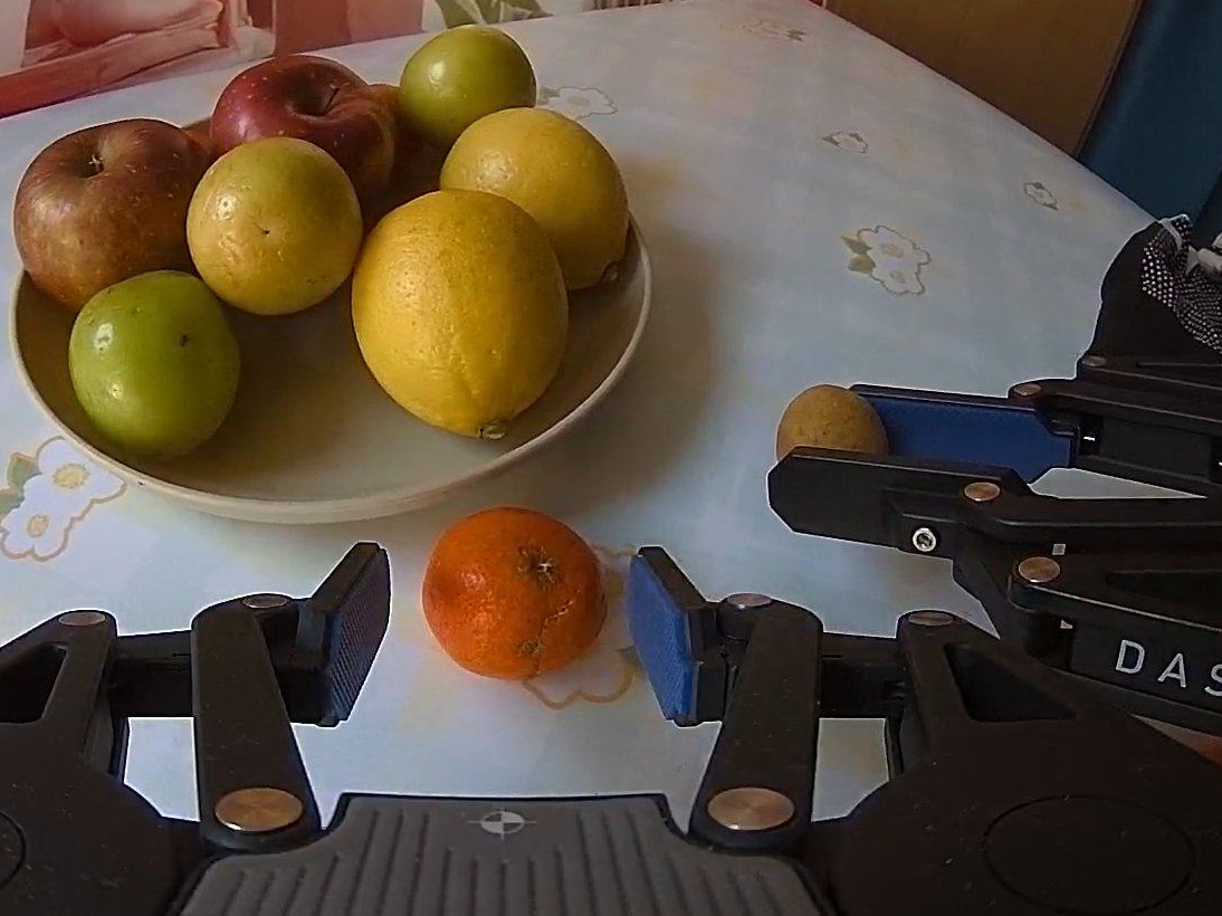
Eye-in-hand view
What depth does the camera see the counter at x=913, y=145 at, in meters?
0.387 m
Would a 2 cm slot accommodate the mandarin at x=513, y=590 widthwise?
Nope
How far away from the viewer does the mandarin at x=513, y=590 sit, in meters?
0.165 m
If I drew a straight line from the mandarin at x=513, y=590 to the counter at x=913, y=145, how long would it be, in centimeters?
34.4 cm
